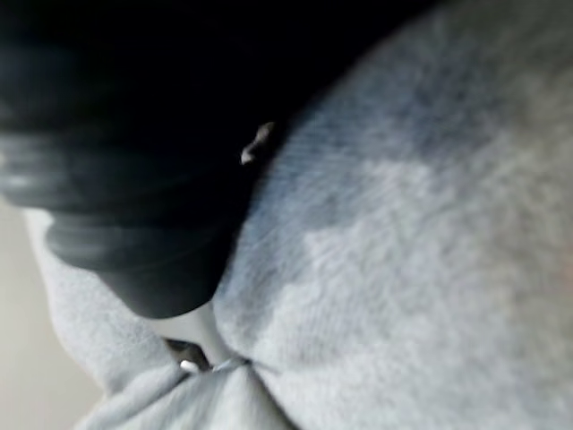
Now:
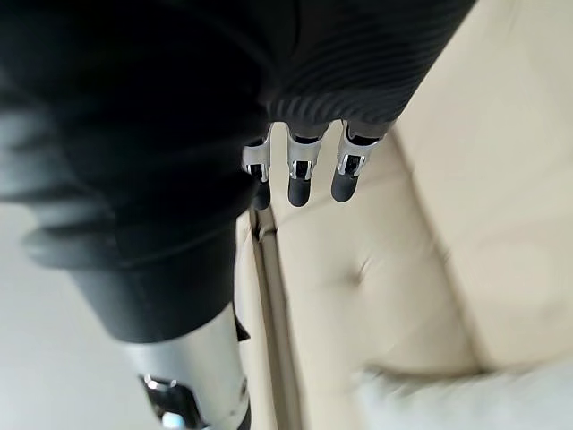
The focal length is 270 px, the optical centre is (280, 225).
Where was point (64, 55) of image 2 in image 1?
on the gripper
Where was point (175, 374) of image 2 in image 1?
moved
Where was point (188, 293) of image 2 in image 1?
on the gripper
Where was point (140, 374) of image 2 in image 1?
on the gripper
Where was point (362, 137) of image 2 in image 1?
moved
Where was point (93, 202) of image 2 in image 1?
on the gripper
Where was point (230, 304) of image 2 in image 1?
on the gripper
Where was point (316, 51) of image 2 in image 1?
moved
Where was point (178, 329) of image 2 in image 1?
on the gripper
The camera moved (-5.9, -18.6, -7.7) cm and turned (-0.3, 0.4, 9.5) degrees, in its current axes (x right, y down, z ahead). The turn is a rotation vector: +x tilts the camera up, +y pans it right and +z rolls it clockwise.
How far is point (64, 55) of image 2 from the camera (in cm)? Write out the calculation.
Match in image 1: it moves with the camera, so can't triangulate
Estimated depth ≈ 3.7 cm
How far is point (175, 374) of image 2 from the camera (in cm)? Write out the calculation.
Match in image 1: it moved, so can't triangulate
Estimated depth ≈ 6.4 cm
